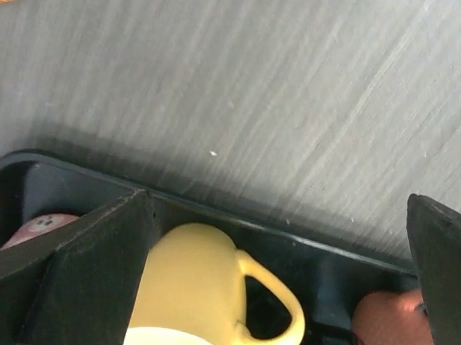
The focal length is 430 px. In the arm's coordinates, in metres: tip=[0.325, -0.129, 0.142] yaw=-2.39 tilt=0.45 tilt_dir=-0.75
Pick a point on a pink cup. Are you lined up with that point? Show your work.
Pink cup: pixel (392, 337)
Where the gripper would land: (289, 93)
Offset right in the image: about 0.068 m
Offset up in the image: about -0.147 m
Image right, in the arm's axes = (cos(yaw), sin(yaw)) = (cos(-2.39), sin(-2.39)) = (-0.731, -0.683)
Image up, in the arm's axes = (-sin(yaw), cos(yaw)) = (0.683, -0.731)
Move = offset right * image right + offset up * image up = 0.068 * (-0.731, -0.683) + (-0.147) * (0.683, -0.731) = (-0.150, 0.061) m
Target = tip + move = (0.325, -0.129) + (-0.150, 0.061) = (0.175, -0.068) m
Distance to move = sqrt((-0.150)^2 + 0.061^2) = 0.162 m
Lined up (within 0.02 m)? 0.162 >= 0.02, so no
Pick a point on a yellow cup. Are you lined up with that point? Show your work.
Yellow cup: pixel (193, 307)
Where the gripper would land: (289, 93)
Offset right in the image: about -0.049 m
Offset up in the image: about -0.094 m
Image right, in the arm's axes = (cos(yaw), sin(yaw)) = (cos(-2.39), sin(-2.39)) = (-0.731, -0.683)
Image up, in the arm's axes = (-sin(yaw), cos(yaw)) = (0.683, -0.731)
Move = offset right * image right + offset up * image up = -0.049 * (-0.731, -0.683) + (-0.094) * (0.683, -0.731) = (-0.028, 0.102) m
Target = tip + move = (0.325, -0.129) + (-0.028, 0.102) = (0.297, -0.027) m
Distance to move = sqrt((-0.028)^2 + 0.102^2) = 0.106 m
Lined up (within 0.02 m)? 0.106 >= 0.02, so no
